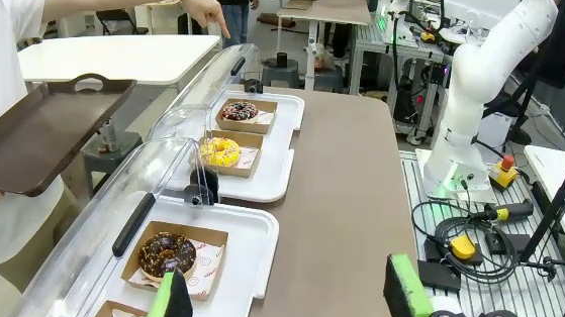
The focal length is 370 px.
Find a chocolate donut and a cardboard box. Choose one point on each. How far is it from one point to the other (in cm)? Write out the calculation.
Chocolate donut: at (240, 110), depth ≈ 94.4 cm
Cardboard box: at (269, 107), depth ≈ 99.6 cm
Gap across the image ≈ 8.0 cm
Depth gap = 99.6 - 94.4 = 5.2 cm
Straight-line distance = √(gap across the image² + depth gap²) = √(8.0² + 5.2²) = 9.5 cm
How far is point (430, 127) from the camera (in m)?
2.578
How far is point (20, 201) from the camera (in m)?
0.675
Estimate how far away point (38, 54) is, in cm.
165.8
